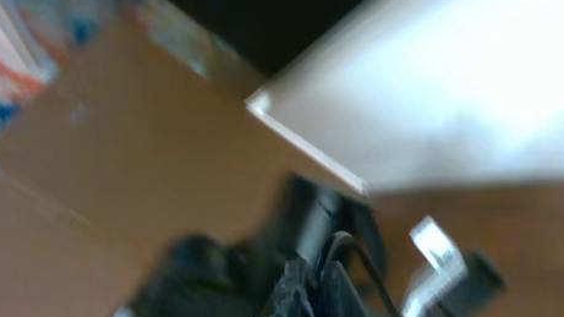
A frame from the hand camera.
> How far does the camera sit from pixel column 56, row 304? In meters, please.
0.816 meters
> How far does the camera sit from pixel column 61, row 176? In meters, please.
0.852 meters
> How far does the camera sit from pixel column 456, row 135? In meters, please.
0.650 meters
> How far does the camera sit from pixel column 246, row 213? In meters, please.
0.988 meters
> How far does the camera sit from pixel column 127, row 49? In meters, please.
0.947 meters
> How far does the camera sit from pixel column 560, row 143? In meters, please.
0.531 meters
